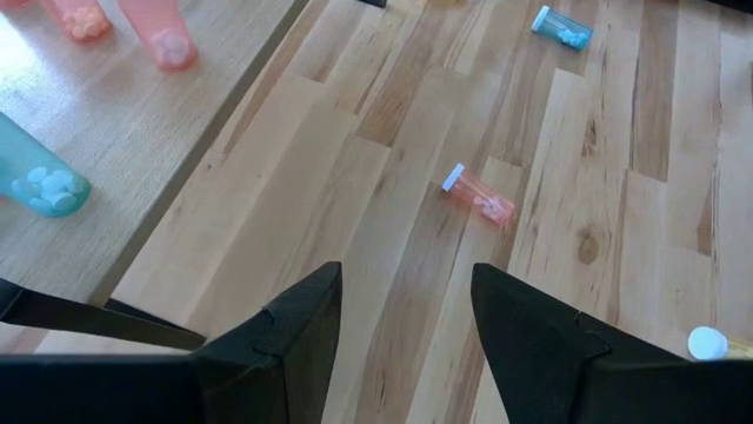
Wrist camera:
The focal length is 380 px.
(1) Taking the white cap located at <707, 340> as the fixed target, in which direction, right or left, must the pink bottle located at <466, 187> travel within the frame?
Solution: right
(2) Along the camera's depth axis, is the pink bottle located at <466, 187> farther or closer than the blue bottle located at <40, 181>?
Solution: farther
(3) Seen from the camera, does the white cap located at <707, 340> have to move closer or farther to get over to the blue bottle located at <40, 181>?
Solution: closer
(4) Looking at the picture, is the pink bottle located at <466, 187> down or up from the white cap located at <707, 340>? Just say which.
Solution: up
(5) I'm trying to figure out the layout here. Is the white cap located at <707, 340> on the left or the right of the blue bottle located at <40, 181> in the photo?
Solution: right
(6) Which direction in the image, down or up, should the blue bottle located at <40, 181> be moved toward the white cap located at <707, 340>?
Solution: down
